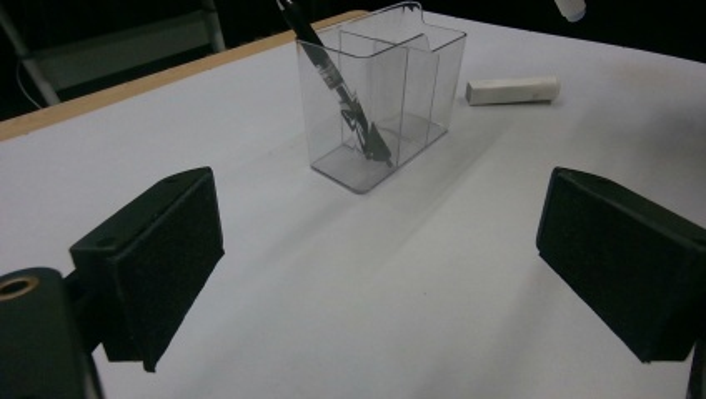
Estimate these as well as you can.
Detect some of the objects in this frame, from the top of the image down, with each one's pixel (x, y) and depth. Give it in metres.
- clear plastic pen holder: [403, 70], 0.235 m
- white rectangular block: [538, 88], 0.361 m
- black pen: [353, 115], 0.234 m

